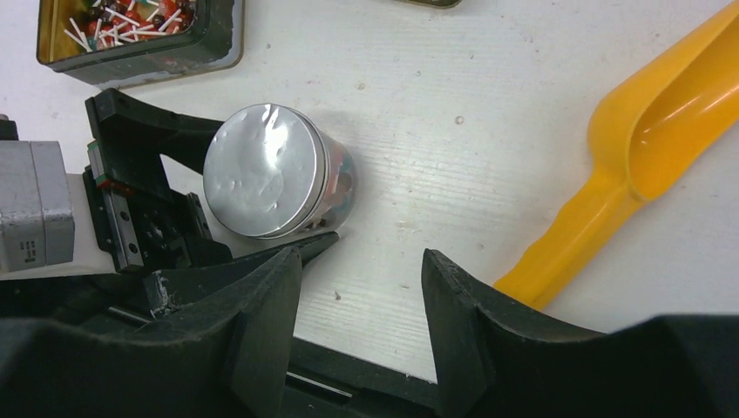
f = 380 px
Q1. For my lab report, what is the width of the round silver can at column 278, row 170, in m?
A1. 0.098m

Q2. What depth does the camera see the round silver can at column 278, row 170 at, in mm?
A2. 222mm

